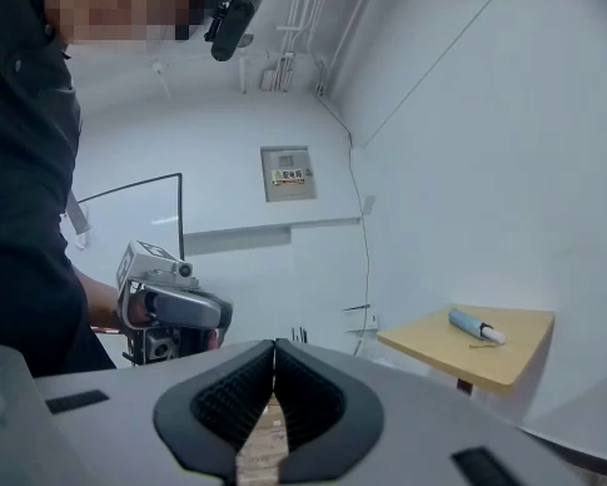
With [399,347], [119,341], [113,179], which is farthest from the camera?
[113,179]

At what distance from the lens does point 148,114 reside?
56.90 inches

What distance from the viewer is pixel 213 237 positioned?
149.6 centimetres

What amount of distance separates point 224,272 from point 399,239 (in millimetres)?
1470

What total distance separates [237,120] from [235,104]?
0.850ft

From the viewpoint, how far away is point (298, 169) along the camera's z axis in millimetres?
1742

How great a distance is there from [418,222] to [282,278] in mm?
1155

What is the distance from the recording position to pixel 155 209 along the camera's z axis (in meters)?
0.896

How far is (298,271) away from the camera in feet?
5.177

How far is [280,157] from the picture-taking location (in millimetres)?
1724

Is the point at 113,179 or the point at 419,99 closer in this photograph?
the point at 419,99

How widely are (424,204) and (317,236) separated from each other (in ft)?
2.901

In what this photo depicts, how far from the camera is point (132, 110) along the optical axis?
55.21 inches

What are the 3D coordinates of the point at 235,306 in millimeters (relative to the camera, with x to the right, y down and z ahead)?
(-553, 525, 1446)

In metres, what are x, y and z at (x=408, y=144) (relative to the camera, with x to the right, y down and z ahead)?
(0.791, -0.726, 1.245)

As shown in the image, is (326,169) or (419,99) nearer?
(419,99)

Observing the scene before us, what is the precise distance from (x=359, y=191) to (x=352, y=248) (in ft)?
1.821

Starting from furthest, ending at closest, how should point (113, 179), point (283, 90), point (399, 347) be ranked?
point (283, 90) > point (113, 179) > point (399, 347)

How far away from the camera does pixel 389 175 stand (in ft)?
4.902

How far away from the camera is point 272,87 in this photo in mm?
1773

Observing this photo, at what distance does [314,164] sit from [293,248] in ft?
2.754

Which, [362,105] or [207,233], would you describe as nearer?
[207,233]

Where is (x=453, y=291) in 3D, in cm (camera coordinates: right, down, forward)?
(95.1, 29.3, 102.0)
